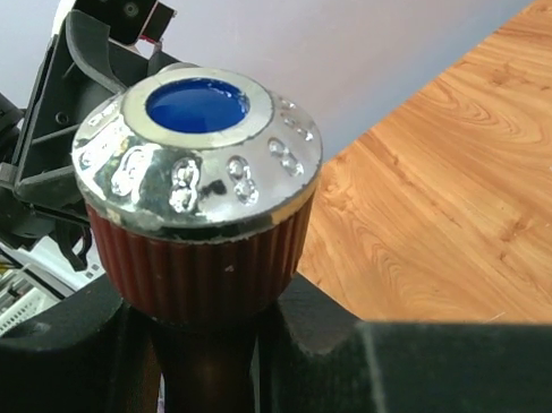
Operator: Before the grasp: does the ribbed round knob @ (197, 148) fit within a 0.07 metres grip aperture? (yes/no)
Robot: yes
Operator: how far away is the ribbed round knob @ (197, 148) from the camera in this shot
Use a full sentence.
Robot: The ribbed round knob @ (197, 148) appears at a camera distance of 7.3 centimetres.
